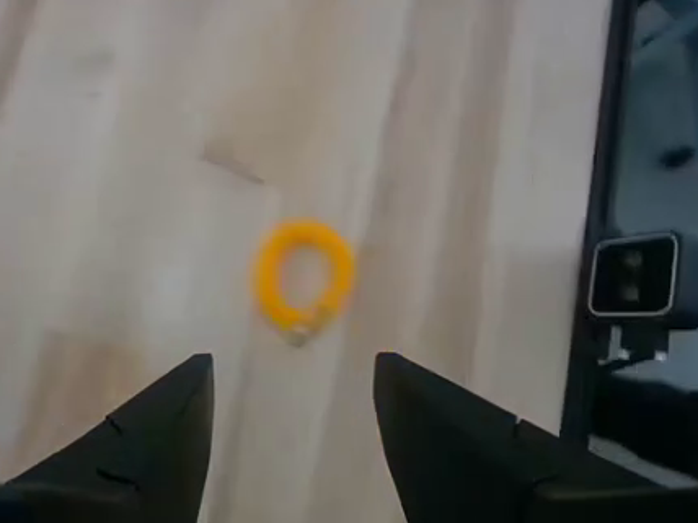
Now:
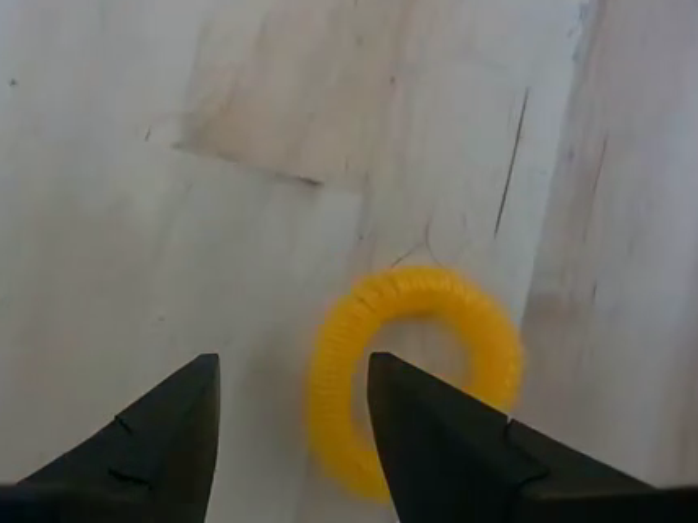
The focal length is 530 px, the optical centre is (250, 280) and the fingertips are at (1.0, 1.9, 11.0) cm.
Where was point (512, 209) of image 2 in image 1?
[354, 192]
